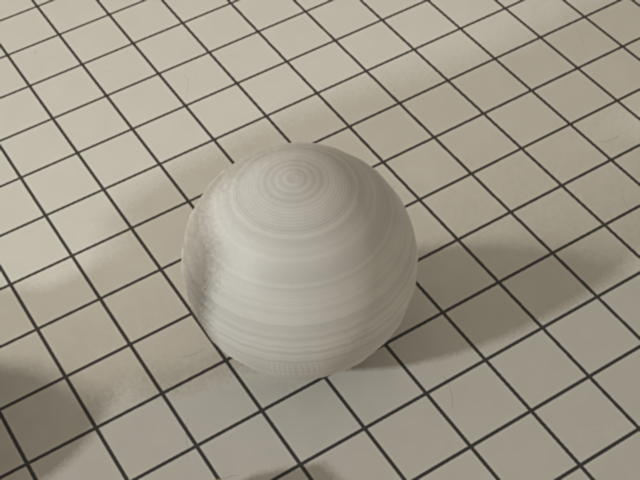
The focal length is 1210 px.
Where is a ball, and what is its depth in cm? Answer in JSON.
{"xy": [299, 260], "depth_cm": 31.0}
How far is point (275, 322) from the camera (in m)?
0.314
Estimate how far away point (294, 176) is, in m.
0.318
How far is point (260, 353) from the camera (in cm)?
32.3
